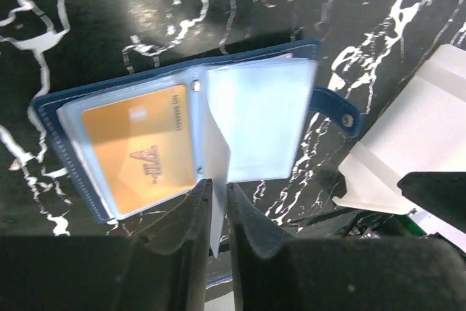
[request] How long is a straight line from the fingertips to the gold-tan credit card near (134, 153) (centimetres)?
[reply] 5.3 centimeters
